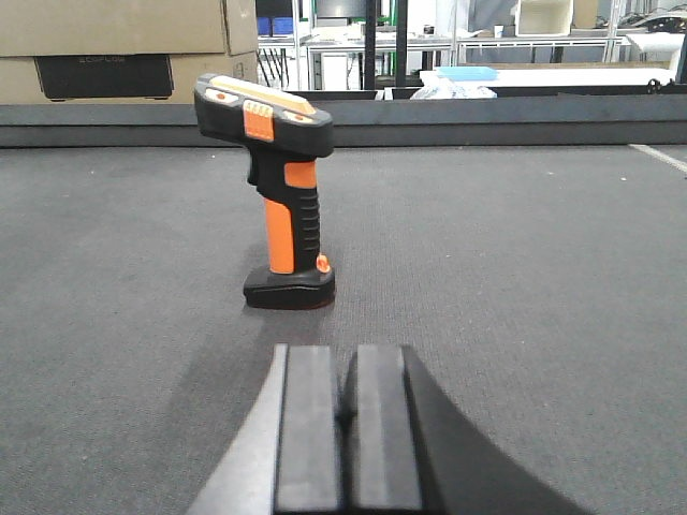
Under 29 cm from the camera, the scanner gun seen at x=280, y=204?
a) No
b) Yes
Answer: a
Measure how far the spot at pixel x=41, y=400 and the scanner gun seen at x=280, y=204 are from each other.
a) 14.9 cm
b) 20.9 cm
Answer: b
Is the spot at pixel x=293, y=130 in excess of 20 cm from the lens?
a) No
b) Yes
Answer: b
